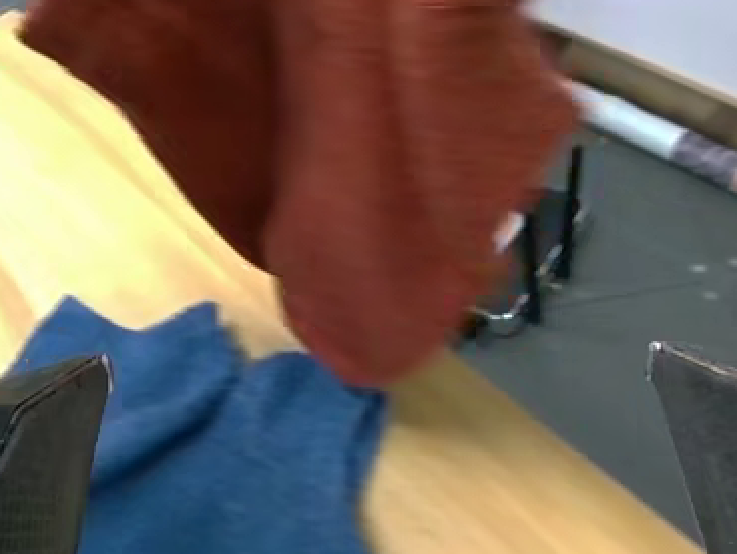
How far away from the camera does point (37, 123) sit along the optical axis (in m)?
0.433

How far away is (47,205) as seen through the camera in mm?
384

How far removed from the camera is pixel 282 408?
0.271m

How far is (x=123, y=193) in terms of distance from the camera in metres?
0.376

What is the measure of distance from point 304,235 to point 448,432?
9.8 cm

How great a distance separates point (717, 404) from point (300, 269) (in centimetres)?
12.6

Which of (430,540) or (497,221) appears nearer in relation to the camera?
(497,221)

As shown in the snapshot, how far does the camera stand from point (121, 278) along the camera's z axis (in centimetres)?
33.9

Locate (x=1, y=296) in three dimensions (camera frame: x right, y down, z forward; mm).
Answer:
(-169, 9, 349)

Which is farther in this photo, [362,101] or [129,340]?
[129,340]

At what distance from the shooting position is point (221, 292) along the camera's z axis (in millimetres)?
320

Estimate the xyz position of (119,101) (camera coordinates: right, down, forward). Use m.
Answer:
(-0.056, -0.039, 0.173)

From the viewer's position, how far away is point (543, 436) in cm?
25.1

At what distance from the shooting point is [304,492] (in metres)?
0.249

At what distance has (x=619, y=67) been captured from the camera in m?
1.186

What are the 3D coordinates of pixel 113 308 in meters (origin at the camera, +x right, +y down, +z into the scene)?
(-0.109, 0.013, 0.328)

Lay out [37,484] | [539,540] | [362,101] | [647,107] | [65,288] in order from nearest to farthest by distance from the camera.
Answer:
1. [37,484]
2. [362,101]
3. [539,540]
4. [65,288]
5. [647,107]

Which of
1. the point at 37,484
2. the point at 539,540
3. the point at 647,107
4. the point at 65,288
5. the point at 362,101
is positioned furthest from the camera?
the point at 647,107

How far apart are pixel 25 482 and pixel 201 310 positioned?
0.760 feet

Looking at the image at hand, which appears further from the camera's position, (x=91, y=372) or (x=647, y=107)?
(x=647, y=107)

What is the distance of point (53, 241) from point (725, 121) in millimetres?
965

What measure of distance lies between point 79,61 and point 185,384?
0.147 metres

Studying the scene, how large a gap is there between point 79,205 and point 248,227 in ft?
0.656
